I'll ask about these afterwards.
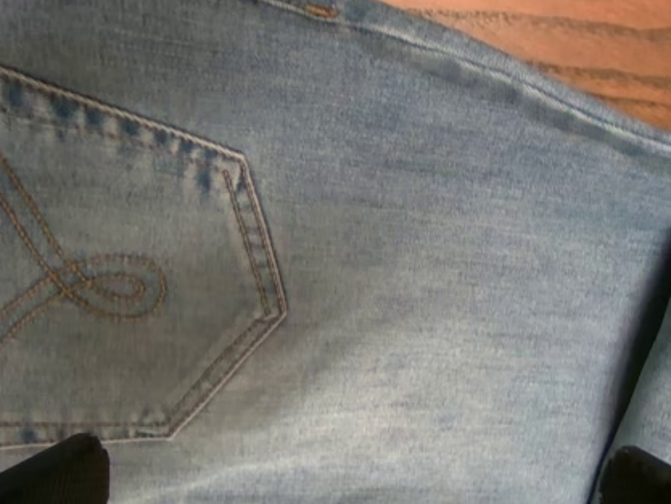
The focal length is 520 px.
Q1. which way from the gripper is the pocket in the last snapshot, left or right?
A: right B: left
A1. B

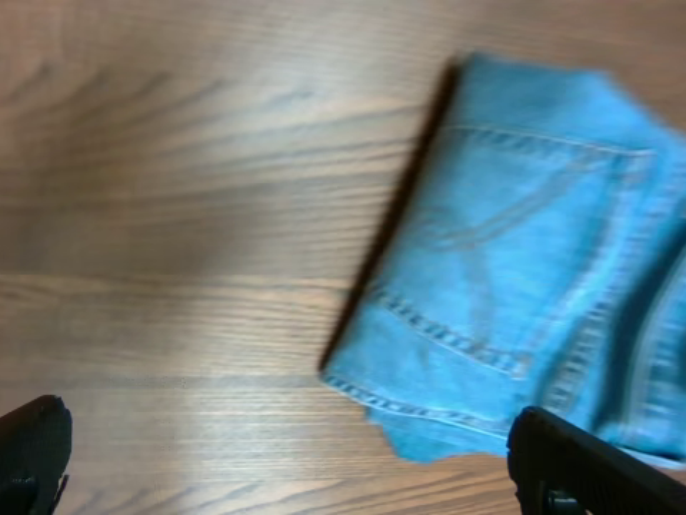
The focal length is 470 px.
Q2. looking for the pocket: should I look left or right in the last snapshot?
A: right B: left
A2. A

